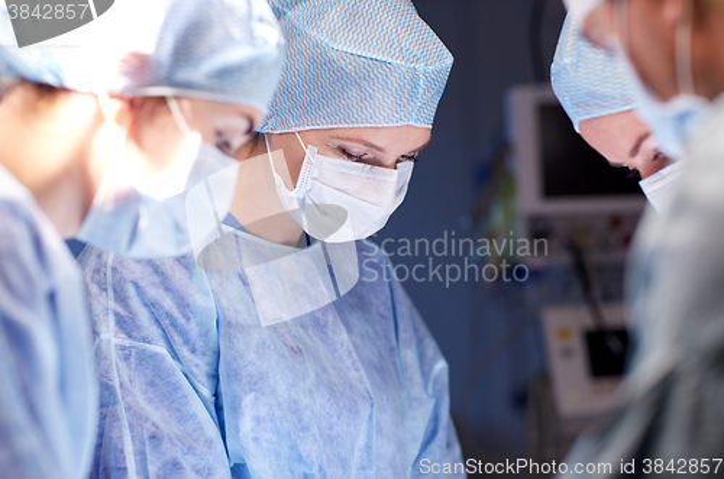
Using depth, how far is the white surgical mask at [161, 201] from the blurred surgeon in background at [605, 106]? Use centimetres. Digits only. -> 52.7
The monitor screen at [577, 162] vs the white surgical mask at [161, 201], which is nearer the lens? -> white surgical mask
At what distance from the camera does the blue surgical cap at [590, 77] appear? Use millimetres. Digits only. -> 1125
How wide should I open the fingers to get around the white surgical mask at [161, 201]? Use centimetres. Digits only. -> 17.9
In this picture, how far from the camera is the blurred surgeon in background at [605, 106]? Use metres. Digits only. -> 1.131
